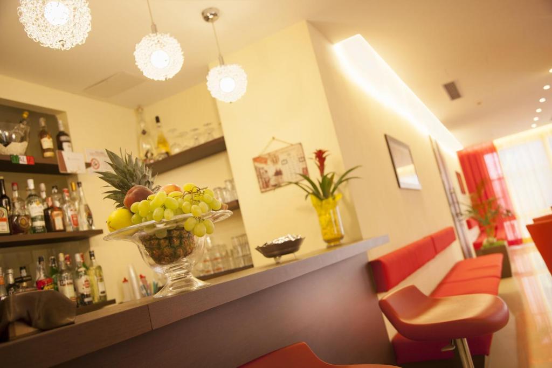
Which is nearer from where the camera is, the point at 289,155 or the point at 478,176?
the point at 289,155

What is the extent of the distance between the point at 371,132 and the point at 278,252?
246 centimetres

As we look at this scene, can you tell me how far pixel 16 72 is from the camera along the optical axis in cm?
304

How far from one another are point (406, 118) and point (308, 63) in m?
3.52

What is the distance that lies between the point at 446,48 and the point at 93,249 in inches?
158

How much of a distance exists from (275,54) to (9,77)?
1.96 m

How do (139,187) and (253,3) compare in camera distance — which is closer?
(139,187)

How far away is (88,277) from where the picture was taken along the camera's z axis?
3.06m

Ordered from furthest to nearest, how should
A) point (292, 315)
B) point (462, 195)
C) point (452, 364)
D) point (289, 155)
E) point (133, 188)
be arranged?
1. point (462, 195)
2. point (289, 155)
3. point (452, 364)
4. point (292, 315)
5. point (133, 188)

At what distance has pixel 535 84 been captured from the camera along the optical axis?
6.80 meters

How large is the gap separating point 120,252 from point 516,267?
6.53m

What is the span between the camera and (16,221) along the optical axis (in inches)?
105

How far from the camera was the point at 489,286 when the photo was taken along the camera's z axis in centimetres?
350

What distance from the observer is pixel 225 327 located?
57.4 inches

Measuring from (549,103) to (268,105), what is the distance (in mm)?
7312

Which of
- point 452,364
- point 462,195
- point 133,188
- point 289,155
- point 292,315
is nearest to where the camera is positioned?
point 133,188

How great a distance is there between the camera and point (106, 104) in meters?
3.85

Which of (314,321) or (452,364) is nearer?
(314,321)

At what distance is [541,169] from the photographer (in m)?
11.4

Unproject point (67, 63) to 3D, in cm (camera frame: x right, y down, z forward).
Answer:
(-150, -87, 307)

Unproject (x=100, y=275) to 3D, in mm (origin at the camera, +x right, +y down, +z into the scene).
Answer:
(-1288, 673, 3137)

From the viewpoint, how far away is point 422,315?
2.15 m

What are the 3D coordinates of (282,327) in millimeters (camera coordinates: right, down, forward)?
(25, 582, 1734)
